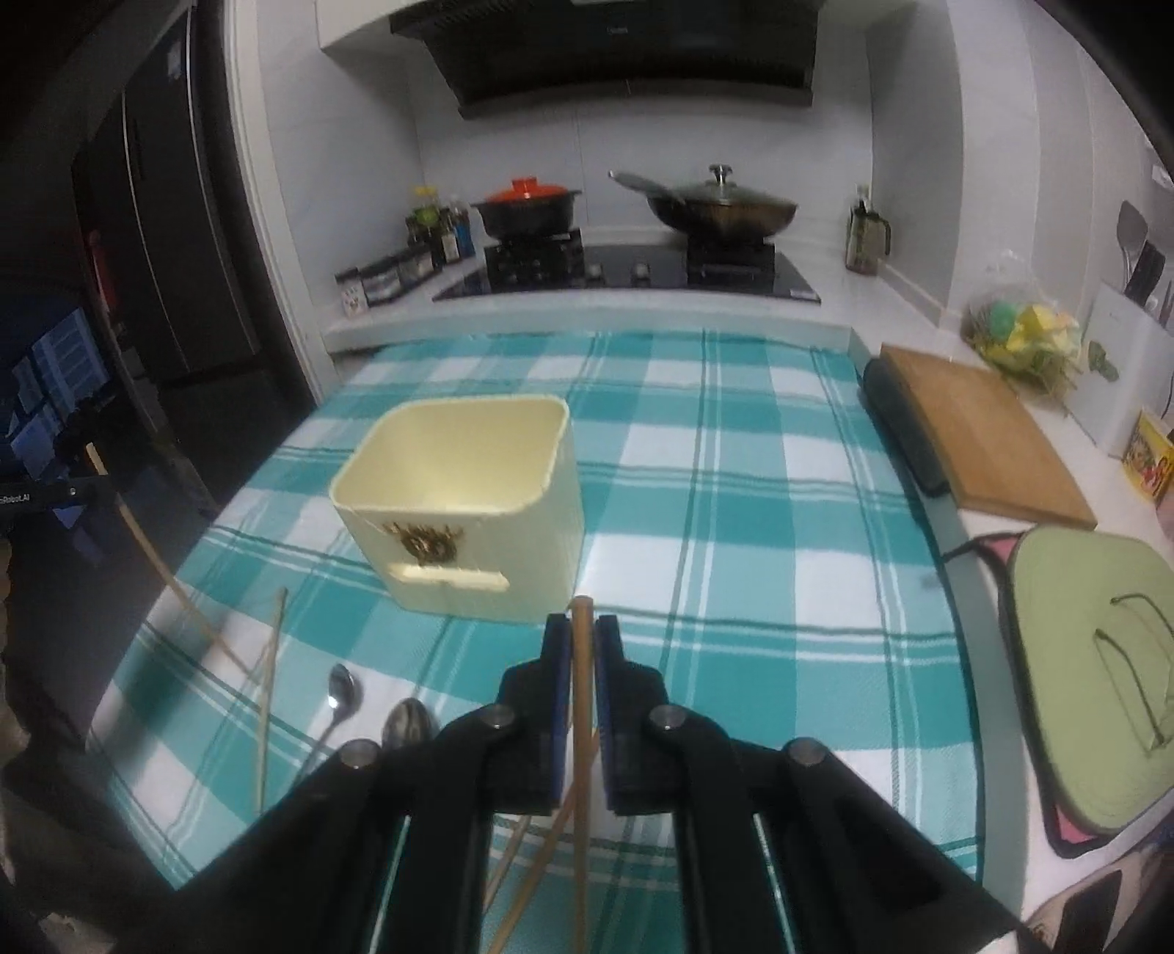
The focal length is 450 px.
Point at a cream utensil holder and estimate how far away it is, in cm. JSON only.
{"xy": [495, 461], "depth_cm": 38.7}
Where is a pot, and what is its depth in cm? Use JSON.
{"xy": [719, 210], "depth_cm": 66.0}
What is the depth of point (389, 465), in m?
0.358
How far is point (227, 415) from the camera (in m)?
1.010
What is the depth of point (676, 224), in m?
0.762
